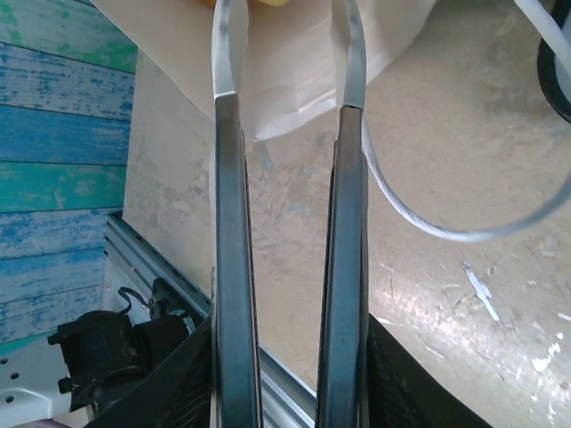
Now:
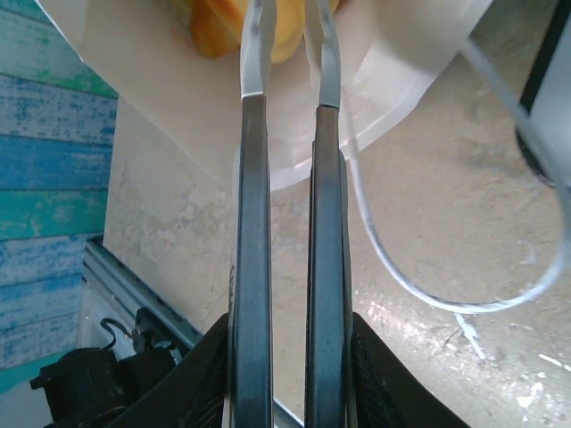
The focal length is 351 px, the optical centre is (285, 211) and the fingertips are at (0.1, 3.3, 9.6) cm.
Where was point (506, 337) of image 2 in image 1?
[522, 296]
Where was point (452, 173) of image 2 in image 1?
[468, 122]
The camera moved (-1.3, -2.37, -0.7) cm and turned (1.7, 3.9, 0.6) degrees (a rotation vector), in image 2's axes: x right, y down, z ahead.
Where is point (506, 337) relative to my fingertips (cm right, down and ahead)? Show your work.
Match in image 1: (522, 296)
Lens distortion: small
With the camera's turn undone = (522, 296) rotated by (-1.7, -3.9, -0.6) degrees = (491, 301)
Shift in y = 301 - 337 = -36 px
Pixels from centre = 301 - 211 = 90 px
Depth = (focal length × move down - pixels from centre × move ahead) / shift = (351 × (-2.37) - 90 × (-0.7)) / (-36) = (-831.87 - (-63)) / (-36) = -768.87 / (-36) = 21.4 cm
Right of the camera ≈ 13.7 cm
Down from the camera ≈ 7.8 cm
Offset = (right, down, depth) - fingertips = (13.7, 7.8, 21.4) - (0.1, 3.3, 9.6) = (13.6, 4.5, 11.8) cm
Is that point where the fingertips would close? no
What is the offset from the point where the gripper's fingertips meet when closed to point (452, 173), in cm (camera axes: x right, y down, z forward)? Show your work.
Match in image 1: (468, 122)
Lens distortion: small
With the camera's turn undone = (468, 122) rotated by (-1.7, -3.9, -0.6) degrees = (437, 134)
Shift in y = 134 - 173 = -39 px
Pixels from centre = 134 - 211 = -77 px
Depth = (focal length × move down - pixels from centre × move ahead) / shift = (351 × (-2.37) - (-77) × (-0.7)) / (-39) = (-831.87 - 53.9) / (-39) = -885.77 / (-39) = 22.7 cm
Right of the camera = (x - centre x) × depth / focal length = (452 - 285) × 22.7 / 351 = 10.8 cm
Down from the camera = (y - centre y) × depth / focal length = (173 - 211) × 22.7 / 351 = -2.5 cm
Offset = (right, down, depth) - fingertips = (10.8, -2.5, 22.7) - (0.1, 3.3, 9.6) = (10.7, -5.8, 13.1) cm
Is that point where the fingertips would close? no
